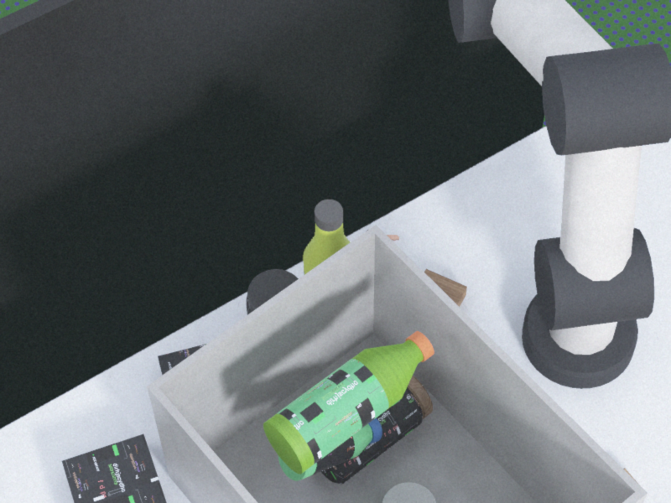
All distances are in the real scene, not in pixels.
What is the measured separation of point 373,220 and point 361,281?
2.187ft

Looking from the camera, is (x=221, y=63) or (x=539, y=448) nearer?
(x=539, y=448)

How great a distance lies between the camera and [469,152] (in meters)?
2.376

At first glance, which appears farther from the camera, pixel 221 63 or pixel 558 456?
pixel 221 63

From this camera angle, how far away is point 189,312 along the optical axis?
2.248 meters

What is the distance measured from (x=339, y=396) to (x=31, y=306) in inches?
23.99

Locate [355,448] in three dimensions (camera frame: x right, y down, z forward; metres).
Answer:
(0.021, 0.207, 1.631)

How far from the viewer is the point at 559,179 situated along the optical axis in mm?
1942

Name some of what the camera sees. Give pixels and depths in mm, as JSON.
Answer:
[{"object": "bottle", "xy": [345, 401], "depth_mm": 1546}]

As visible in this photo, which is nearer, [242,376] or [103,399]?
[242,376]

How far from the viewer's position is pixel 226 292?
89.35 inches

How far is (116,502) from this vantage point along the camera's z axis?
168.0cm

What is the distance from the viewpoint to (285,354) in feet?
5.568

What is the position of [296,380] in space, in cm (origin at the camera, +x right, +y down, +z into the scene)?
(-4.4, 14.7, 176.6)

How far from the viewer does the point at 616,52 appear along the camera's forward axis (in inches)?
59.73

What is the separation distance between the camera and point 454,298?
182.8cm

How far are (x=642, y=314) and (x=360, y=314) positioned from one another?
315mm

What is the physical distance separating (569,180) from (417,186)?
780 mm
